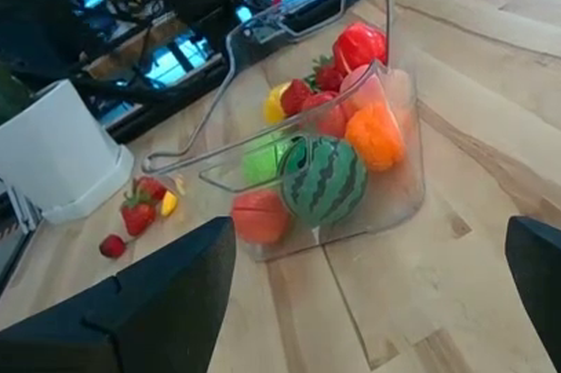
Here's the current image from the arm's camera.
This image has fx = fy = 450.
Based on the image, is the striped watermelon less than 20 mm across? no
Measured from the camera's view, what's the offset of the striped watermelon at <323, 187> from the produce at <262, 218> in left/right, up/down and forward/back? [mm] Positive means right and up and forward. (44, 23, -28)
